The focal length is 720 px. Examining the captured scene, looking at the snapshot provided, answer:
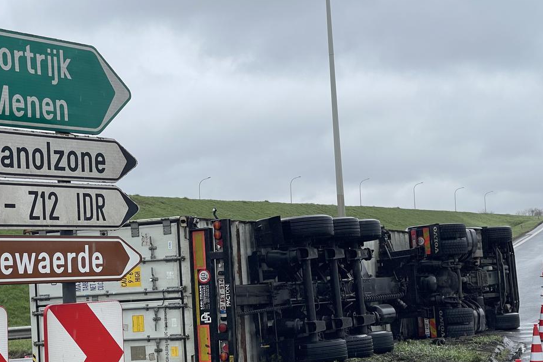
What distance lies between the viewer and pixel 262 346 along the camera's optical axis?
11.3 metres

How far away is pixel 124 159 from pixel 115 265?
28.7 inches

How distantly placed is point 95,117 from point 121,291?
6617mm

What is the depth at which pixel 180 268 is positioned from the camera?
35.0 ft

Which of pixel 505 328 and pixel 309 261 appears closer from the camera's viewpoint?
pixel 309 261

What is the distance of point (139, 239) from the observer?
36.2ft

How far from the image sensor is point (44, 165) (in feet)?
14.4

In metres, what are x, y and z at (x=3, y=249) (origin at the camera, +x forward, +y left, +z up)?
(4.03, 1.52, -0.39)

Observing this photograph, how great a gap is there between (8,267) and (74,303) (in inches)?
19.3

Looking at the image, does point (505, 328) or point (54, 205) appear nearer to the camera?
point (54, 205)

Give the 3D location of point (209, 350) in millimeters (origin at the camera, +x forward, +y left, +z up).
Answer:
(10296, 892, -2442)

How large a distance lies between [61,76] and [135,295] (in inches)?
265

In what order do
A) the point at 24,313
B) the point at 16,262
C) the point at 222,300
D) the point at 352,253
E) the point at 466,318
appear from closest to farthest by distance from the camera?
the point at 16,262 → the point at 222,300 → the point at 352,253 → the point at 466,318 → the point at 24,313

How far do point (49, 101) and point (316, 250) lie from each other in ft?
24.7

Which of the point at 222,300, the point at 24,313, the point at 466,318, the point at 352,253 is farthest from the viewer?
the point at 24,313

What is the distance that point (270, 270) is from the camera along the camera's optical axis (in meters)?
11.7

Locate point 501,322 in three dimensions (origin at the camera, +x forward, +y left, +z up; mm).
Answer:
(17404, -5502, -3384)

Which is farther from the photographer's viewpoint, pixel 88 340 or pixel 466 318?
pixel 466 318

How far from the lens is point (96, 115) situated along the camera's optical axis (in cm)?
478

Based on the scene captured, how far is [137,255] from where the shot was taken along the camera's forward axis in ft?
15.3

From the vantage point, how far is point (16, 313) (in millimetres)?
26741

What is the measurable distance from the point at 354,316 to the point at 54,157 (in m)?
9.11

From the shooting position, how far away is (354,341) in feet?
39.4
